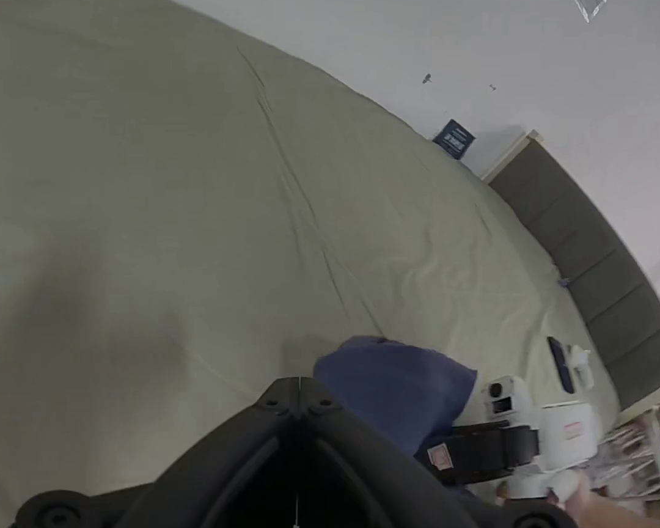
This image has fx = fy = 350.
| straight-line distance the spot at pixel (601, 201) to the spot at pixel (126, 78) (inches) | 106.5 |
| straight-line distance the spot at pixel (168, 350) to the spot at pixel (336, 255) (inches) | 8.9 |
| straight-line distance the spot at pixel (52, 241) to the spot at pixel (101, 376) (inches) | 4.1 |
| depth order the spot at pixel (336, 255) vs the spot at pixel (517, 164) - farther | spot at pixel (517, 164) |
